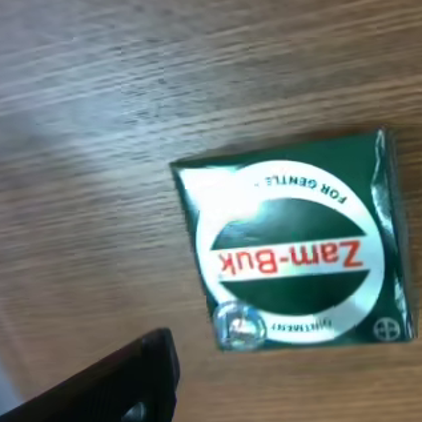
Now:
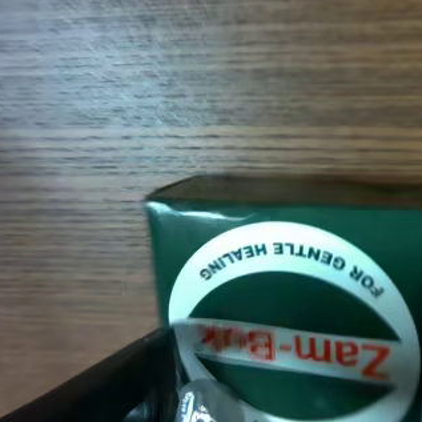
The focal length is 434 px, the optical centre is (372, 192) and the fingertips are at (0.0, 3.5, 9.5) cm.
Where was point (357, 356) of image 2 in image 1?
[337, 252]
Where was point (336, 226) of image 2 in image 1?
[306, 157]
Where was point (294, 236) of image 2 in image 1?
[278, 170]
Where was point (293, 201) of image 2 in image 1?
[275, 146]
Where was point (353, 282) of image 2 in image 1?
[324, 196]
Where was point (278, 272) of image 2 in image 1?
[270, 200]
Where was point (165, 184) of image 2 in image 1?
[184, 157]
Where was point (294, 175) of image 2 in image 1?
[278, 136]
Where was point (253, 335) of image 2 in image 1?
[259, 254]
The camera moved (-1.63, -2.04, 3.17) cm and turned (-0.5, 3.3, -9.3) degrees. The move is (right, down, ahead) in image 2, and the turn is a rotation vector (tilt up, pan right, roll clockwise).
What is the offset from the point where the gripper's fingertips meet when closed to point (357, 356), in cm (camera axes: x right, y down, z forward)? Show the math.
Same point in image 1: (337, 252)
Lens distortion: small
With the camera's turn undone = (337, 252) rotated by (0.5, -3.3, 9.3) degrees = (303, 240)
Parallax in y = 240 − 356 = -116 px
Pixels from centre = 240 − 192 = 48 px
Depth = (focal length × move down − pixels from centre × move ahead) ÷ parallax = (434 × (-2.04) − 48 × 3.17) ÷ (-116) = (-885.36 − 152.16) ÷ (-116) = -1037.52 ÷ (-116) = 8.9 cm
Right of the camera = (x − centre x) × depth ÷ focal length = (357 − 372) × 8.9 ÷ 434 = -0.3 cm
Down from the camera = (y − centre y) × depth ÷ focal length = (356 − 192) × 8.9 ÷ 434 = 3.4 cm
Offset = (right, down, depth) − fingertips = (-0.3, 3.4, 8.9) − (0.0, 3.5, 9.5) = (-0.3, -0.1, -0.6) cm
Between the fingers? yes
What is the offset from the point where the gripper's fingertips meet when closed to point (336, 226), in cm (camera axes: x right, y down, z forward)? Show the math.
Same point in image 1: (306, 157)
Lens distortion: small
With the camera's turn undone = (306, 157) rotated by (0.5, -3.3, 9.3) degrees = (287, 140)
Parallax in y = 140 − 226 = -86 px
Pixels from centre = 140 − 192 = -52 px
Depth = (focal length × move down − pixels from centre × move ahead) ÷ parallax = (434 × (-2.04) − (-52) × 3.17) ÷ (-86) = (-885.36 − (-164.84)) ÷ (-86) = -720.52 ÷ (-86) = 8.4 cm
Right of the camera = (x − centre x) × depth ÷ focal length = (336 − 372) × 8.4 ÷ 434 = -0.7 cm
Down from the camera = (y − centre y) × depth ÷ focal length = (226 − 192) × 8.4 ÷ 434 = 0.7 cm
Offset = (right, down, depth) − fingertips = (-0.7, 0.7, 8.4) − (0.0, 3.5, 9.5) = (-0.7, -2.8, -1.1) cm
Between the fingers? no
